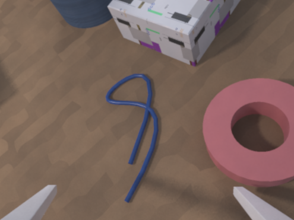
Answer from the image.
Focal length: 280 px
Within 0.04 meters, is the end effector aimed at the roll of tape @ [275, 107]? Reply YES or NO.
NO
